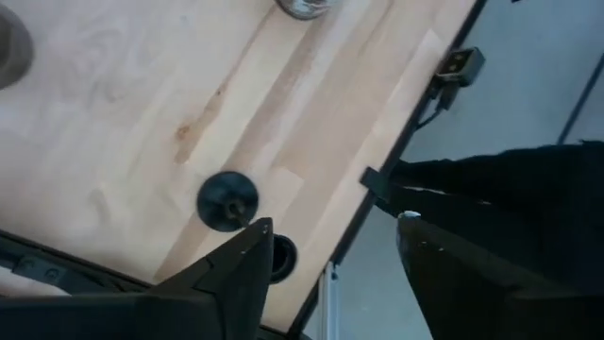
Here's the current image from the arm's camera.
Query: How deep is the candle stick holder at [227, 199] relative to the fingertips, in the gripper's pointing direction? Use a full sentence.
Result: Along where the gripper points, the separation between its tips and the candle stick holder at [227, 199] is 21.1 cm.
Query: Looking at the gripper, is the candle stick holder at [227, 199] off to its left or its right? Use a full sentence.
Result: The side of the gripper that the candle stick holder at [227, 199] is on is the left.
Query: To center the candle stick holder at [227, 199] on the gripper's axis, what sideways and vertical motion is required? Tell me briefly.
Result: You'd move 9.6 cm left and 8.8 cm down.
